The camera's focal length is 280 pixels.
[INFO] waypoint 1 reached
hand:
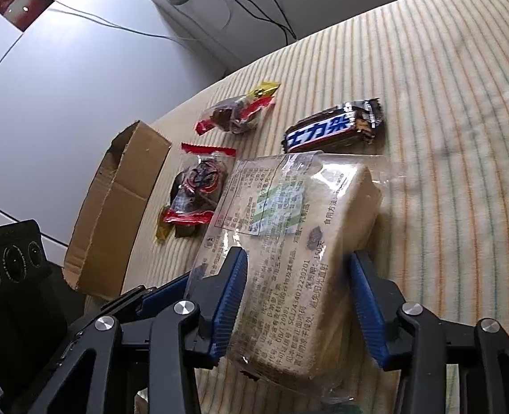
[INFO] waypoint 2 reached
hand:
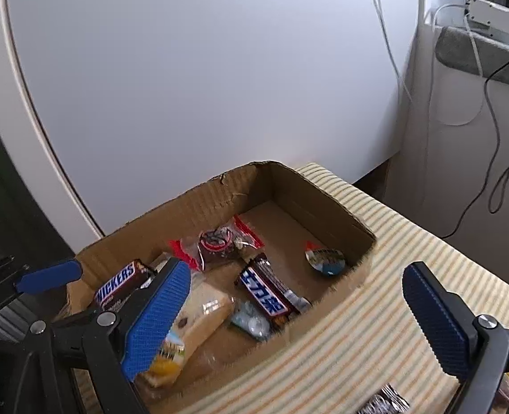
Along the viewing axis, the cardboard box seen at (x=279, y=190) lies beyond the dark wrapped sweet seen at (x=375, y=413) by 6.8 inches.
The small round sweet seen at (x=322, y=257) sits 9.7 inches from the camera.
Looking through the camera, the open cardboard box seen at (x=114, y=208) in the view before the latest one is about 12.9 inches away.
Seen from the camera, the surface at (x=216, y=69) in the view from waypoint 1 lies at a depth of 28.8 inches.
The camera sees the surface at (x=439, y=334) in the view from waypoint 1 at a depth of 2.2 inches.
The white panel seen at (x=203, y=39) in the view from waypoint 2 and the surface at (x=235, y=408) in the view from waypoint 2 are 13.1 inches apart.
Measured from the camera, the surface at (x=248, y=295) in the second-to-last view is 4.6 inches away.
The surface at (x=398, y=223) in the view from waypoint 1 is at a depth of 5.2 inches.
